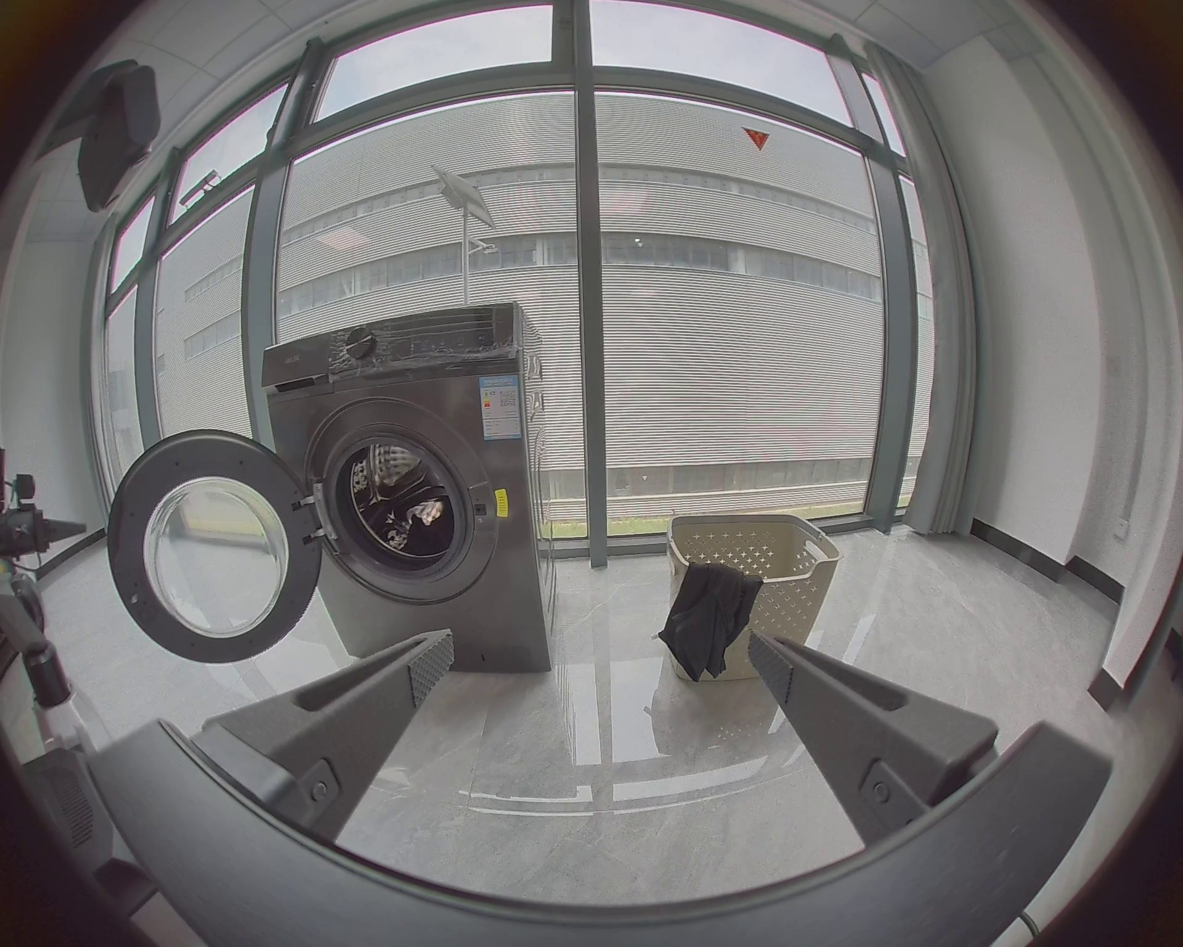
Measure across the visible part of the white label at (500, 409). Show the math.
True size ≈ 11.0 cm
Opposite edges: (498, 376), (502, 439)
Size in the image = √((502 - 498)² + (439 - 376)²) = 63 px
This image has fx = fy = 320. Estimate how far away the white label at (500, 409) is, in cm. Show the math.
Distance from the camera = focal length · true size / size in the image = 320 · 11.0 / 63 = 55.9 cm
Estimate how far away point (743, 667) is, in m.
0.654
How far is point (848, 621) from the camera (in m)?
0.788
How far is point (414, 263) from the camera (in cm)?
100.4
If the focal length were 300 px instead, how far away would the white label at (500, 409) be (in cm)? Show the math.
Distance from the camera = focal length · true size / size in the image = 300 · 11.0 / 63 = 52.4 cm
